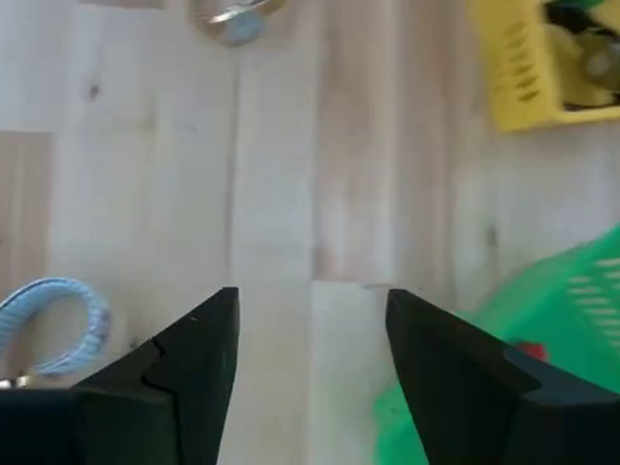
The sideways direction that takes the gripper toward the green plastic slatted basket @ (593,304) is right.
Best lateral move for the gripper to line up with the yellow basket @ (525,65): right.
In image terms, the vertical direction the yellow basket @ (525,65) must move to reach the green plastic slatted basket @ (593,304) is down.
